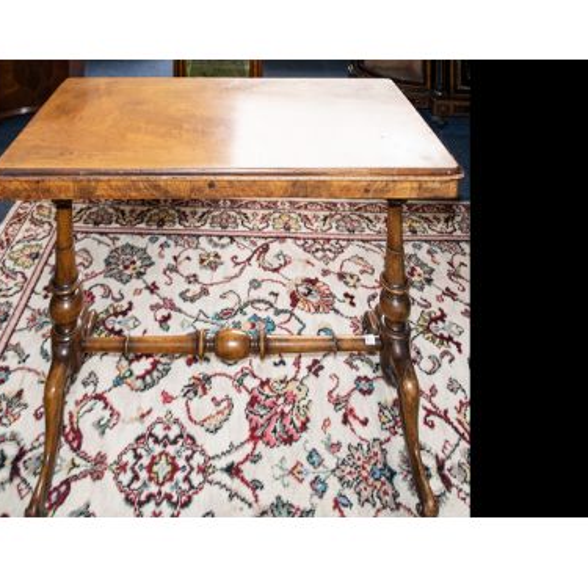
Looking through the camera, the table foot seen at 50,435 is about 1.53 m away.
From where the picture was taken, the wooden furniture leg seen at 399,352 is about 1.62 m away.
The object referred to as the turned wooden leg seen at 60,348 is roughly 0.69 m long.
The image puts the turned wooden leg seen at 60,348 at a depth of 1.64 m.
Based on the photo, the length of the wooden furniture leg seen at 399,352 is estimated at 0.69 m.
